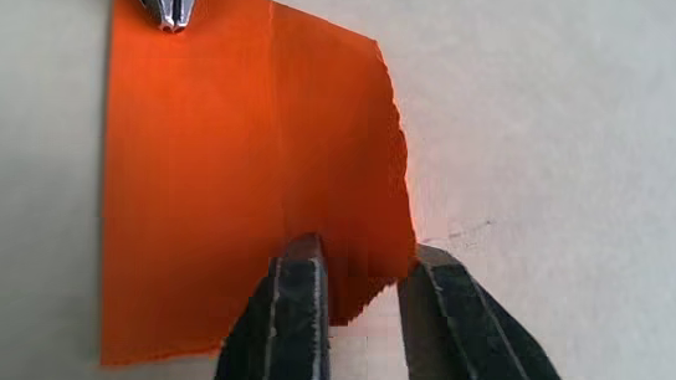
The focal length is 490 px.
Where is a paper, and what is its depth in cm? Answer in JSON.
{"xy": [255, 135], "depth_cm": 12.1}
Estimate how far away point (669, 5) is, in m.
0.18
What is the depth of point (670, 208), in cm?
13.1
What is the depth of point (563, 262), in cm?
11.6
